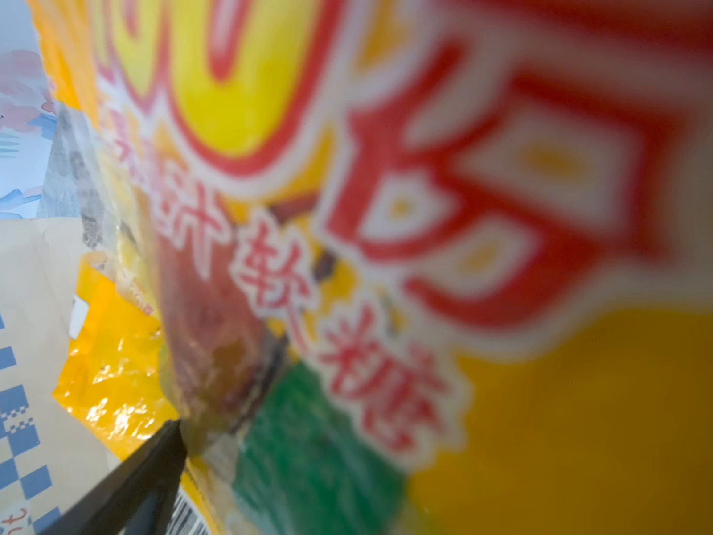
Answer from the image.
From the look of it, the spot at pixel [35, 464] is 15.1 centimeters from the camera.
The Euclidean distance from the spot at pixel [3, 188] to the spot at pixel [6, 106] measures 19.3 centimeters.
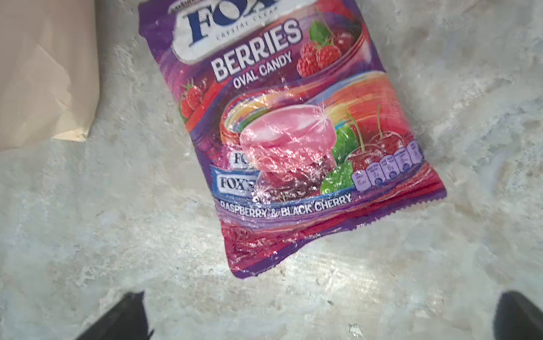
From the look of it, the spot at pixel [168, 293] is 26.9 centimeters from the camera.
The Euclidean distance from the spot at pixel [174, 38] to the spot at pixel [168, 293] measures 16.1 centimeters.
